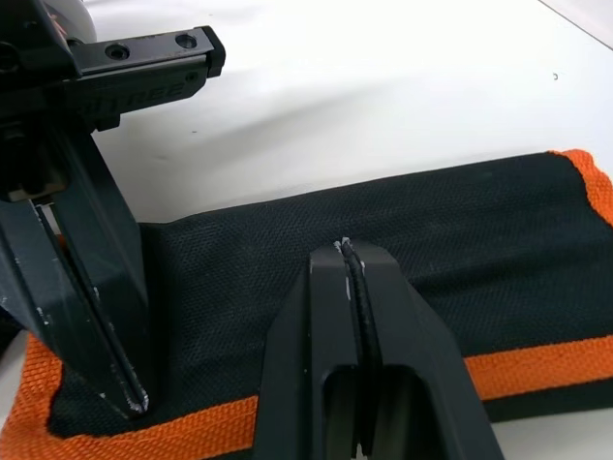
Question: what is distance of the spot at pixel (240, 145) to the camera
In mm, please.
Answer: 155 mm

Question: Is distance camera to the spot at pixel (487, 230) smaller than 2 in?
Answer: no

